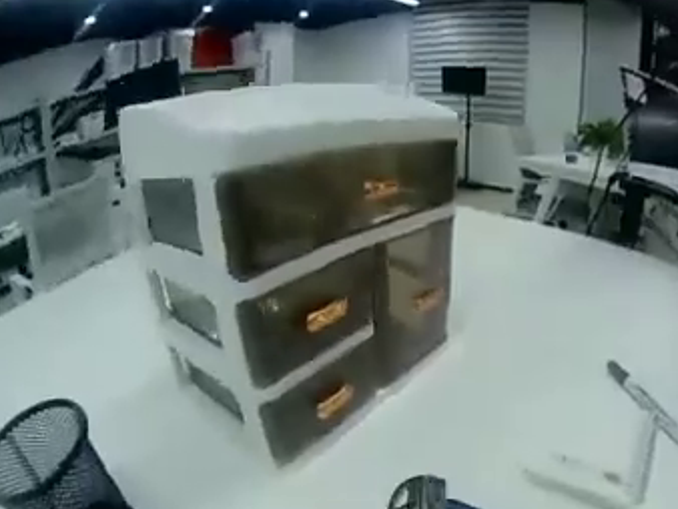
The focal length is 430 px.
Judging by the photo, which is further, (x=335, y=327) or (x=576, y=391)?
(x=576, y=391)

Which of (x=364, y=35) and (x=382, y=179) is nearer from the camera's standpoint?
(x=382, y=179)

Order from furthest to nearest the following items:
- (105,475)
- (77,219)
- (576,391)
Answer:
(77,219) > (576,391) > (105,475)

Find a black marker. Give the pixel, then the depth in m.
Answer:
(652, 405), 0.279 m

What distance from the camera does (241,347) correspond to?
23.5 centimetres

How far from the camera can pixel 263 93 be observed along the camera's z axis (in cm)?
31.8

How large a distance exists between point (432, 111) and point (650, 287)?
483 millimetres

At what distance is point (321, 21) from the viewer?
216.54 inches

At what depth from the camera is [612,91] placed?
12.556 feet

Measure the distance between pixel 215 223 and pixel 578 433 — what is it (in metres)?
0.289

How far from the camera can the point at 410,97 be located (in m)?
0.358

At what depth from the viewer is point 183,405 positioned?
0.360m

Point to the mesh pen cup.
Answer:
(63, 493)

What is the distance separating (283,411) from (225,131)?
17.5 cm

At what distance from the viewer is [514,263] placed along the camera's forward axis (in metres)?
0.624

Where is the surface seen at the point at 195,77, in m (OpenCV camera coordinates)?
(-1.892, -2.371, 4.947)

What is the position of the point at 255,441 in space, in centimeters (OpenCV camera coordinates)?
(-6.2, 12.5, 26.9)

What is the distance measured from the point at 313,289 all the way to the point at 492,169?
5121 mm

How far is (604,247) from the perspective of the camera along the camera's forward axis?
0.705 meters
